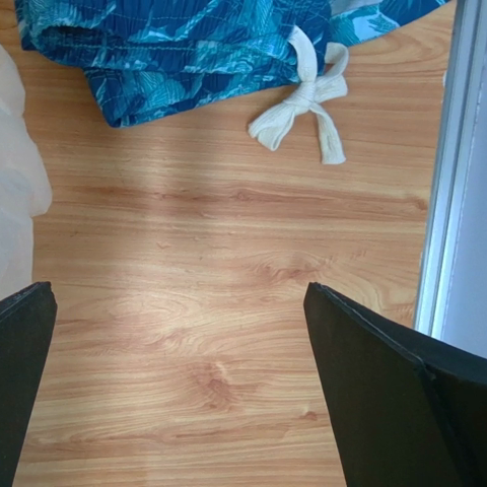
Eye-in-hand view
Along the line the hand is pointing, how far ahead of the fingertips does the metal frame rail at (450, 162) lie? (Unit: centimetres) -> 18.4
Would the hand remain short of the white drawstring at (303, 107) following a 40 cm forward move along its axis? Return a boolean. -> false
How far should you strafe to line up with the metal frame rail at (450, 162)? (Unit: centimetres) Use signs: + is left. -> -21.2
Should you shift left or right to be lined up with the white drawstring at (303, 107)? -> right
